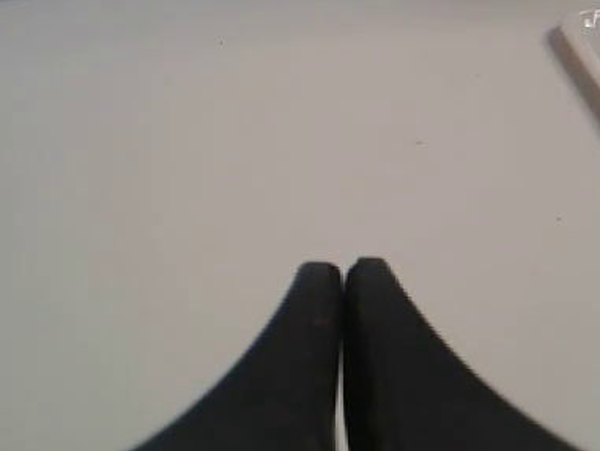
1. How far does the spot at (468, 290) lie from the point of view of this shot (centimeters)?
35.4 cm
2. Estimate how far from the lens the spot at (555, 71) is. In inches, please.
19.1 in
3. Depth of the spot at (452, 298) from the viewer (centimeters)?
35.2 cm
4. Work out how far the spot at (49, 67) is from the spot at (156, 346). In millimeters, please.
286 mm
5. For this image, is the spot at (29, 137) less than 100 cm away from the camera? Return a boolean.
true
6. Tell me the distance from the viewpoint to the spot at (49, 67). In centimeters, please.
55.5 cm
